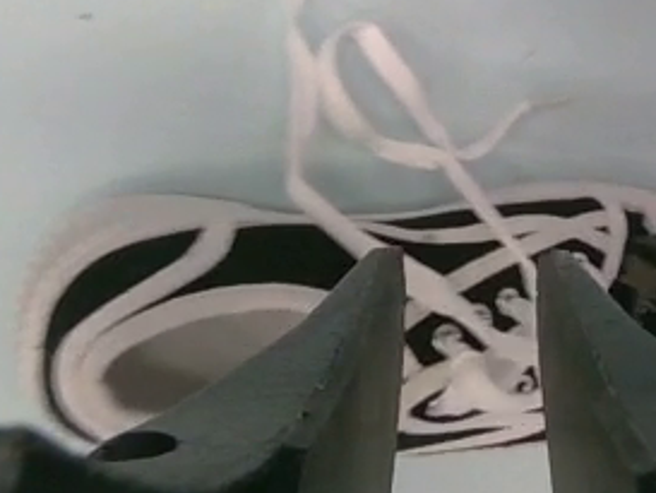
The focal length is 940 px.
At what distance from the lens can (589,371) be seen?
0.303 feet

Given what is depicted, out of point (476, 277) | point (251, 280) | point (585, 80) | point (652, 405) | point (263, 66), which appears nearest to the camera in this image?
point (652, 405)

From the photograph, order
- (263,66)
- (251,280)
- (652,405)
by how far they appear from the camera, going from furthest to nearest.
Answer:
(263,66) > (251,280) > (652,405)

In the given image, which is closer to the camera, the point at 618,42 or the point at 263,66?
the point at 263,66

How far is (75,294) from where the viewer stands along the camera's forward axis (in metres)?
0.26

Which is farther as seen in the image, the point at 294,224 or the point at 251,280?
the point at 294,224

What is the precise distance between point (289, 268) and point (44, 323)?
0.216 feet

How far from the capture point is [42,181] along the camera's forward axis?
31.2 cm

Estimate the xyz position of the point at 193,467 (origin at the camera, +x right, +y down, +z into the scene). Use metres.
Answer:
(-0.009, 0.016, 0.071)

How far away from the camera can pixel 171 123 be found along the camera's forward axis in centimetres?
31.7

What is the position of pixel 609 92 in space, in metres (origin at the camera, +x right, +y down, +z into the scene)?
(0.108, -0.059, 0.349)

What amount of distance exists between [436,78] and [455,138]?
2.3 cm

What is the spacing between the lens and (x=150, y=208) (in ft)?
0.97

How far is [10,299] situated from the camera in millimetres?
317

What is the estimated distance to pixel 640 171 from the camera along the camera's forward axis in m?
0.36

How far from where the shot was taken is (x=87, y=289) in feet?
0.86

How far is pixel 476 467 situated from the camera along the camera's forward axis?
0.36 meters

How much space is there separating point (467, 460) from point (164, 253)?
6.24 inches

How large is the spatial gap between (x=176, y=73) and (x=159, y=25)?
16 millimetres

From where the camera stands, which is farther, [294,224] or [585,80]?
[585,80]

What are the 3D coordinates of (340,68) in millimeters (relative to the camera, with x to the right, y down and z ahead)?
(5, -62, 325)

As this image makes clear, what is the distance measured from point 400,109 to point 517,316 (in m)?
0.09

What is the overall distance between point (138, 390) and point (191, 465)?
18.2 cm
